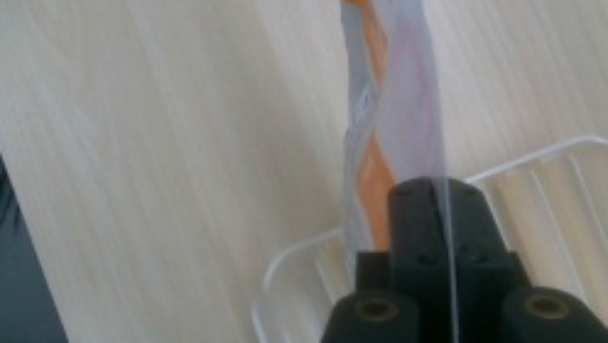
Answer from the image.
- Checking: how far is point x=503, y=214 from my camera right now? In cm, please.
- About 34.1 centimetres.
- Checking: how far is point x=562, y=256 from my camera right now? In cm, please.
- About 33.5 centimetres.
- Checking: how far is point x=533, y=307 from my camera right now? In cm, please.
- About 7.0 centimetres.
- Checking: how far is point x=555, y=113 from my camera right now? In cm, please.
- About 34.7 centimetres.
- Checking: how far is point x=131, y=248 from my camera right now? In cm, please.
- About 36.1 centimetres.
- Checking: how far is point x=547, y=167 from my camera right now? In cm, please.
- About 34.2 centimetres.
